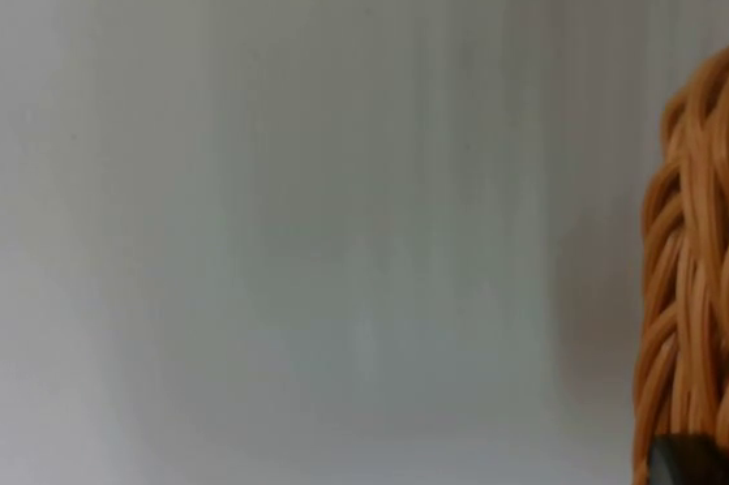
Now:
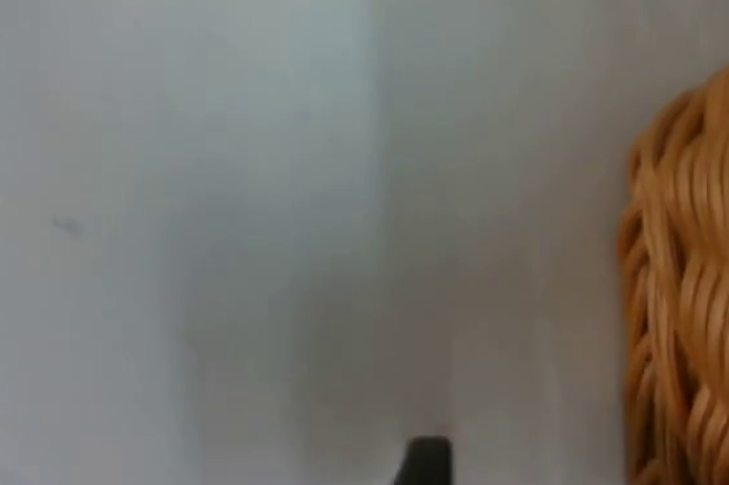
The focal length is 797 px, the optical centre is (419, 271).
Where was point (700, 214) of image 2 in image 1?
moved
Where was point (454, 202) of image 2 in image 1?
out of view
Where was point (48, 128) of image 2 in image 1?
out of view
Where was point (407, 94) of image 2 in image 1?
out of view
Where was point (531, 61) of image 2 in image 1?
out of view
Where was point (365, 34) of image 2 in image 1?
out of view
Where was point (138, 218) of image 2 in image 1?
out of view
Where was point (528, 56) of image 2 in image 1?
out of view
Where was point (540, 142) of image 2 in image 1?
out of view
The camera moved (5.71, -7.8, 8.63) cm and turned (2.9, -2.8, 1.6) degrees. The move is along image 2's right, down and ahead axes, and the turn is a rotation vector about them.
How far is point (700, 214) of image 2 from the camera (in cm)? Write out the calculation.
Same point in image 1: it moved, so can't triangulate
Estimated depth ≈ 11.6 cm
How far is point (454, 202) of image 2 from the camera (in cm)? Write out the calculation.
Same point in image 1: out of view, so can't triangulate
Estimated depth ≈ 13.6 cm
